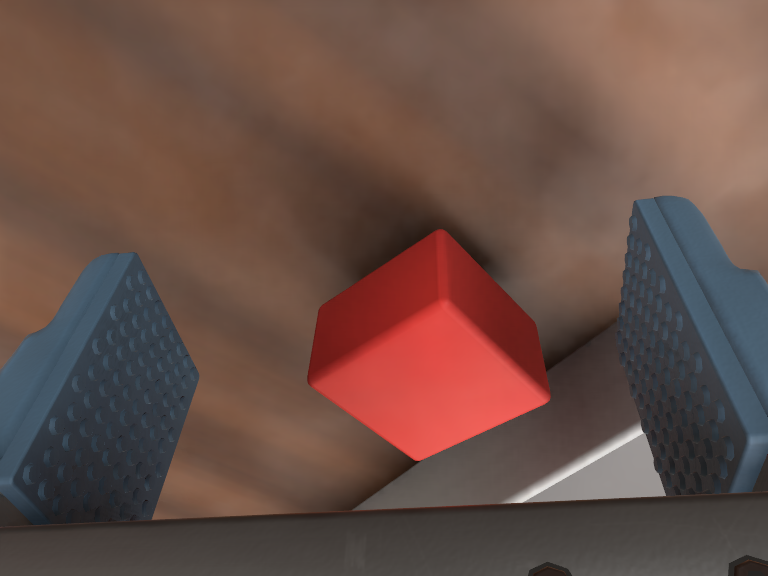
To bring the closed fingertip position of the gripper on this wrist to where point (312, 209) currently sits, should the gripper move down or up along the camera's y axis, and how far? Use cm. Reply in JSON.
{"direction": "up", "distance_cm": 2.2}

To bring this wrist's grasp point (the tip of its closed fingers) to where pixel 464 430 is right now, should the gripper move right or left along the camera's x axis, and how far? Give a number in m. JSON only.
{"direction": "right", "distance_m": 0.018}

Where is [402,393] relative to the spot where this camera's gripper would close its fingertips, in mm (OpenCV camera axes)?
(3, 21, 9)

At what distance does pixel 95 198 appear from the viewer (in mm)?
156

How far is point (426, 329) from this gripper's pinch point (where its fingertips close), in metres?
0.011

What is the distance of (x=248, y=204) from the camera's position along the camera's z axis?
0.510 ft

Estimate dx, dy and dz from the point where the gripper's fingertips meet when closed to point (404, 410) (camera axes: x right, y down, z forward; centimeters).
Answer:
(0.4, 2.6, 1.3)

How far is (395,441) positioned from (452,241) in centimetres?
5.0

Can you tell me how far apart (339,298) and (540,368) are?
0.164ft

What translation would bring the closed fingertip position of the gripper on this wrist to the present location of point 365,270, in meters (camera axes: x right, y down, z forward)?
(-0.006, -0.007, 0.037)

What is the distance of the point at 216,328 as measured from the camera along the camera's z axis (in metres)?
0.184

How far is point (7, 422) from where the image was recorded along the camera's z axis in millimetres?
93

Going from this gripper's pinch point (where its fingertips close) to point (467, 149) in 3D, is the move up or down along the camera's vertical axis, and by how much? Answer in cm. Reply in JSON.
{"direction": "up", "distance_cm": 3.4}

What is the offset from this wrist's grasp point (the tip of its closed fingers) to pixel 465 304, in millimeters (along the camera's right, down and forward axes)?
(16, 1, -3)

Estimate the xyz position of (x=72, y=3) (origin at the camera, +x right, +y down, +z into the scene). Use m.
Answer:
(-0.062, -0.057, 0.125)

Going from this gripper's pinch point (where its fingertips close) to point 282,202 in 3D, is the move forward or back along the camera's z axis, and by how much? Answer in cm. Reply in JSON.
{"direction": "forward", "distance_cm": 2.3}

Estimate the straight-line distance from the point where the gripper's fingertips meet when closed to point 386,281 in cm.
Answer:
1.1

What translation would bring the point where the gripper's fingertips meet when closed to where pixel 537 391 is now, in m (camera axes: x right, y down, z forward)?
(0.033, 0.020, 0.007)

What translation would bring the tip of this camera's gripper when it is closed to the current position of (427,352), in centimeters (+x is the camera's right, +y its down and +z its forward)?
(0.8, 1.1, 0.0)
